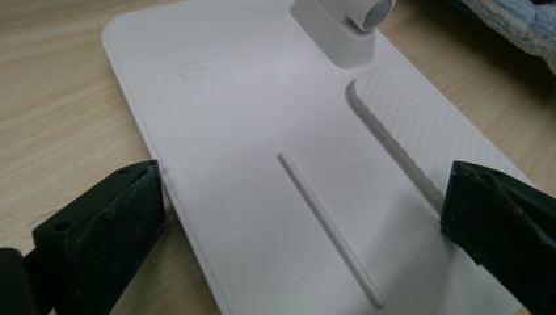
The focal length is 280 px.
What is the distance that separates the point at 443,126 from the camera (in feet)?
0.334

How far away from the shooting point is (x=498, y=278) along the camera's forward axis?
65 millimetres

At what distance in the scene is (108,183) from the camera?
0.213 ft

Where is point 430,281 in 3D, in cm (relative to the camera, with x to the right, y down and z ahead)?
(4.3, 3.4, 7.8)

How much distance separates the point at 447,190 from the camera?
8.0 centimetres

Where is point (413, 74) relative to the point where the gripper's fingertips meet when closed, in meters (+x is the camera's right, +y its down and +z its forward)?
(0.045, -0.040, 0.002)

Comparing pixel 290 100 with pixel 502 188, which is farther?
pixel 290 100

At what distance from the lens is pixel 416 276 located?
7.8 centimetres

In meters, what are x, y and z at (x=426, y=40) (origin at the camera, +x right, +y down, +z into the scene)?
(0.094, -0.073, 0.176)

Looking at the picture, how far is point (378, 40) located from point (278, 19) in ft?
0.153

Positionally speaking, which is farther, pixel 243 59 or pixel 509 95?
pixel 509 95

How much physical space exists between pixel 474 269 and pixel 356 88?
0.068 metres

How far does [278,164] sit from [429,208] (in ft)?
0.159

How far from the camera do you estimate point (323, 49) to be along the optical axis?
118mm

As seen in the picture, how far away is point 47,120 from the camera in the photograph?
0.105 meters

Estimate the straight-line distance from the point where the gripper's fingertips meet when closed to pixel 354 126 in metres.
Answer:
0.027

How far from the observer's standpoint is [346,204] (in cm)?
8.5

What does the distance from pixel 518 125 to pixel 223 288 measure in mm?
170

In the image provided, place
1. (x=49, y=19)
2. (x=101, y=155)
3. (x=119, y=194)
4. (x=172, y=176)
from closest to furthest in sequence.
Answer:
(x=119, y=194), (x=172, y=176), (x=101, y=155), (x=49, y=19)

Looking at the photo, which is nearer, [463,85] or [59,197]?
[59,197]

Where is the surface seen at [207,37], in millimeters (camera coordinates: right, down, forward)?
(-27, -47, 112)

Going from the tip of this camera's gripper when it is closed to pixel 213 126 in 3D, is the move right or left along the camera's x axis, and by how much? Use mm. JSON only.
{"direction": "left", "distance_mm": 31}

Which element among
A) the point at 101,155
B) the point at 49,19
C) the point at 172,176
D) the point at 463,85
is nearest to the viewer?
the point at 172,176

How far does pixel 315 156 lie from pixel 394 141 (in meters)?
0.028

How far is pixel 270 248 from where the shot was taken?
75 millimetres

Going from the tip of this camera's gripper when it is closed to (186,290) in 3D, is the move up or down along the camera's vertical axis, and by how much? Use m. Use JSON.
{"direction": "down", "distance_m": 0.030}

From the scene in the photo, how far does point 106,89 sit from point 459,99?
173mm
